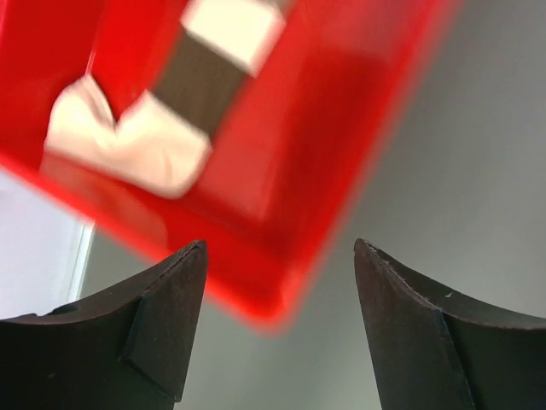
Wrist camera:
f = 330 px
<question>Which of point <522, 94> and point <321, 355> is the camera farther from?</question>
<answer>point <321, 355></answer>
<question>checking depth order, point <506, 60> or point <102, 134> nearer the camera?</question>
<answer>point <506, 60></answer>
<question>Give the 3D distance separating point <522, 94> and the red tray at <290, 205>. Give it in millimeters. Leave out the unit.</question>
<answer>178</answer>
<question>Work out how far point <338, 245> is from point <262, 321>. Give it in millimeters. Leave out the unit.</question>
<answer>87</answer>
